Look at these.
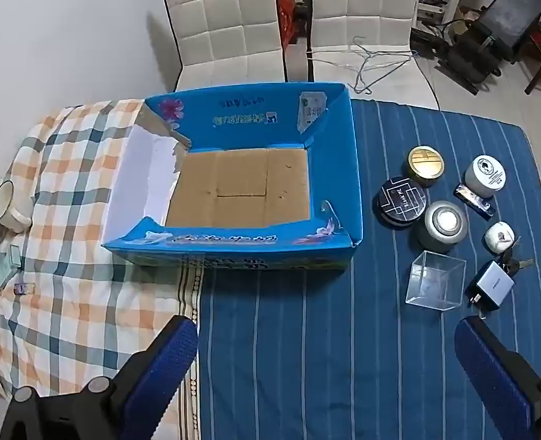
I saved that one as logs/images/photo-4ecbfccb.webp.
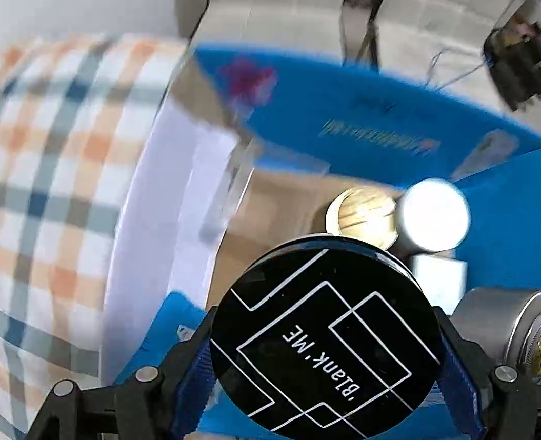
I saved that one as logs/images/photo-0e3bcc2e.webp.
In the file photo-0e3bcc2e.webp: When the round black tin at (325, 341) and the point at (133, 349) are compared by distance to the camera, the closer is the round black tin at (325, 341).
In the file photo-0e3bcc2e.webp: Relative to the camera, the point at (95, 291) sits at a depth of 26.5 cm.
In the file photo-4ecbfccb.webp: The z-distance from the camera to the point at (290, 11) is 153.7 cm.
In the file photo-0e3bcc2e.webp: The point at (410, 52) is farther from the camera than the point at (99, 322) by 47.7 cm.
